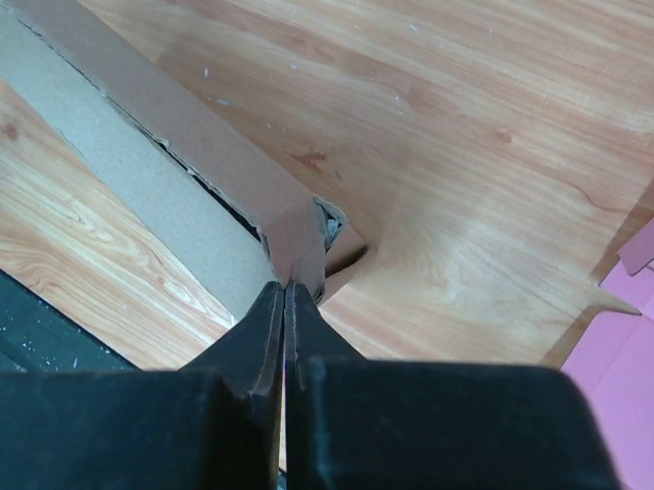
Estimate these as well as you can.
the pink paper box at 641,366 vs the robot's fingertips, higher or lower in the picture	lower
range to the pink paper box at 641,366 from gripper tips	21 cm
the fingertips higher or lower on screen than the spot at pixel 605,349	higher
